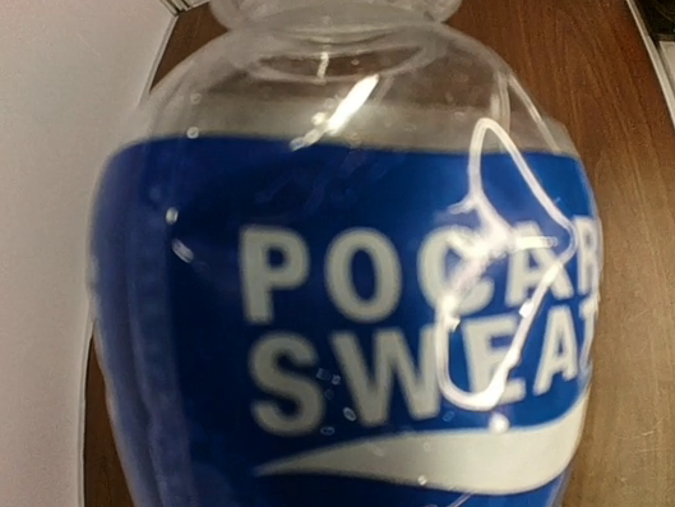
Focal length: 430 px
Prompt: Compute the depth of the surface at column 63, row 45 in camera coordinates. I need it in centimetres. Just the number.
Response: 49.5

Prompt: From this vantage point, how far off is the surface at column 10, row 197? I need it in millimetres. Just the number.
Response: 433

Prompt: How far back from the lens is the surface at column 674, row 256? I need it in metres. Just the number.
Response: 0.293

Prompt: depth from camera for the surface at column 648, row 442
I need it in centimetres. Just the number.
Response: 25.7

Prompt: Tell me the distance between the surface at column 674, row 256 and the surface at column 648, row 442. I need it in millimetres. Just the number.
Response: 162

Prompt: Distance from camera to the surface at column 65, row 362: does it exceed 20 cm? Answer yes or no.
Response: yes

